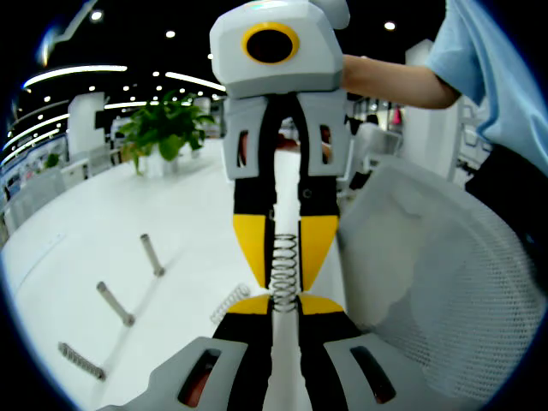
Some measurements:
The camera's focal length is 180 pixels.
Between the spot at pixel (249, 122) and the spot at pixel (383, 324), the object deeper in the scene is the spot at pixel (383, 324).
From the look of it, the loose spring located at (224, 302) is 15.5 cm from the camera.
The spot at pixel (247, 139) has a depth from the camera of 10.7 cm.
Looking through the camera, the spot at pixel (262, 268) is about 10.4 cm away.
